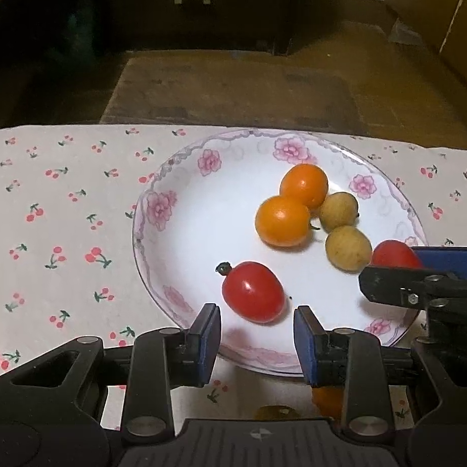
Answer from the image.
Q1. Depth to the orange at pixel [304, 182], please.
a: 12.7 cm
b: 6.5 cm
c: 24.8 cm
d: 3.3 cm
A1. c

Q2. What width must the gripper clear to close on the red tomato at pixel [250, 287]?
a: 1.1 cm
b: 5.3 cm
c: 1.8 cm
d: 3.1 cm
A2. d

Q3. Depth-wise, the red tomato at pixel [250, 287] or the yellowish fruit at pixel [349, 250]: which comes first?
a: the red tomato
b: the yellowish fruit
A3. a

